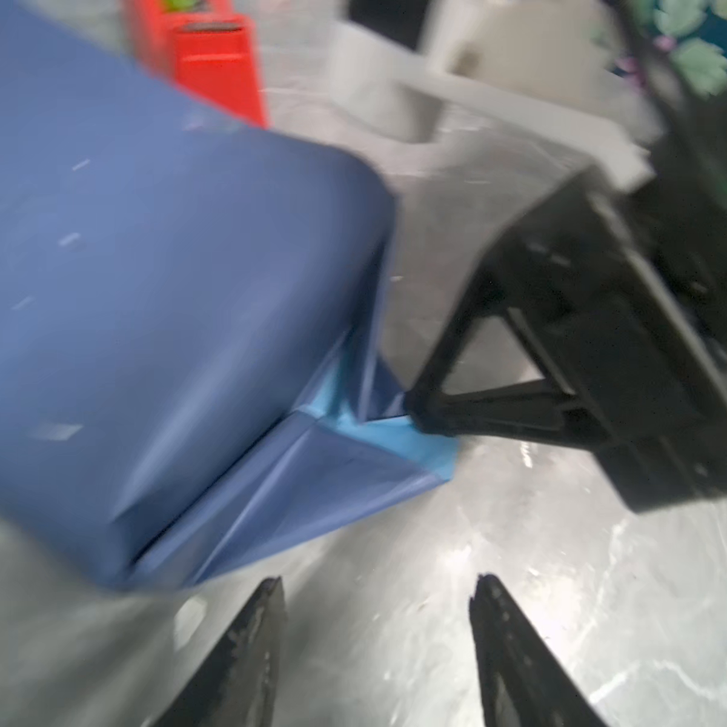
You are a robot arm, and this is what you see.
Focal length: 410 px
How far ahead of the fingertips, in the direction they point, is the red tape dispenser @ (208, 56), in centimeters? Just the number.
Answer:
21.2
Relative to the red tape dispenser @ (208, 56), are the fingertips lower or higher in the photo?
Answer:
lower
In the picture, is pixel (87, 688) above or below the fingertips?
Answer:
below
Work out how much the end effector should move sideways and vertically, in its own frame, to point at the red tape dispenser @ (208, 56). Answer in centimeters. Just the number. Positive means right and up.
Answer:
[-9.3, 13.1]
